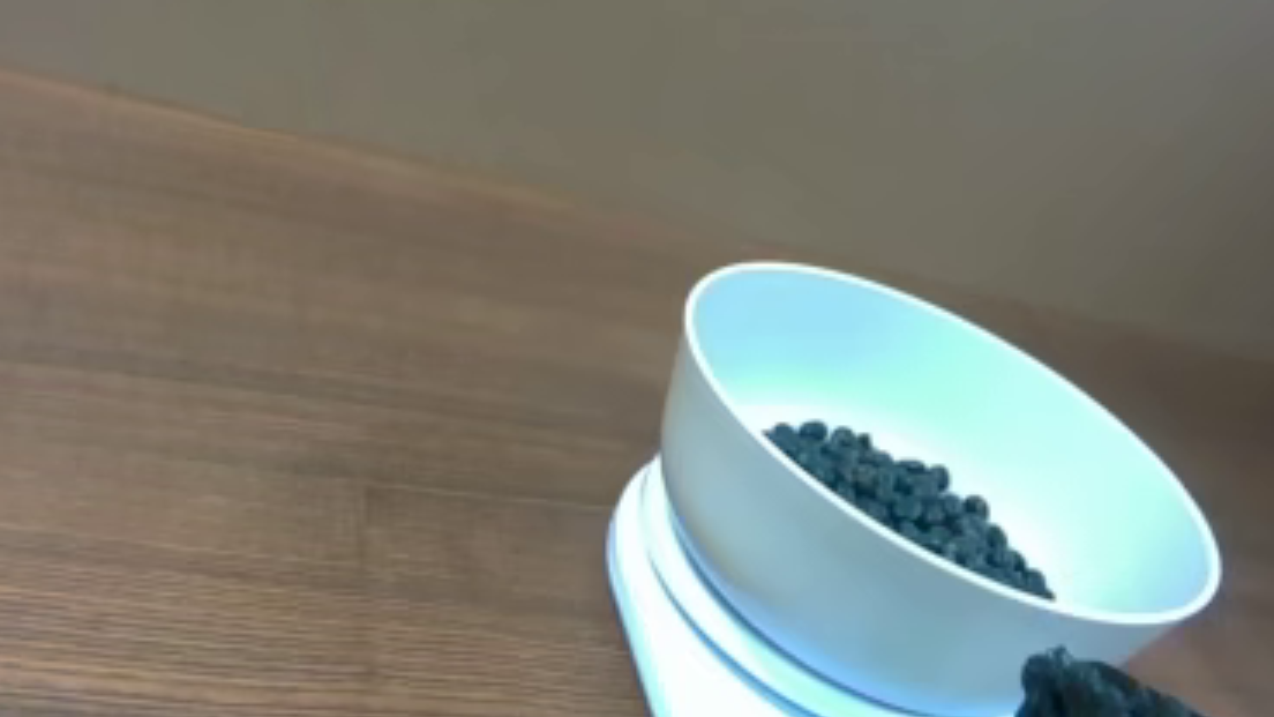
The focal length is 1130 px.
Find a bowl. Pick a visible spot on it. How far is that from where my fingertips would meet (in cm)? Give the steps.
Where the fingertips would meet: at (512, 707), depth ≈ 9.5 cm
Bowl: at (815, 344), depth ≈ 40.8 cm
Ahead = object depth - fingertip depth = 40.8 - 9.5 = 31.3 cm
Right of the fingertips ≈ 10.7 cm
Down from the fingertips ≈ -2.1 cm
Distance = sqrt(ahead^2 + right^2 + down^2) = sqrt(31.3^2 + 10.7^2 + (-2.1)^2) = 33.1 cm
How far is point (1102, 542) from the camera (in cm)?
36.5
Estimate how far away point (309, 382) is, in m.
0.421
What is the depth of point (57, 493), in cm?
33.5
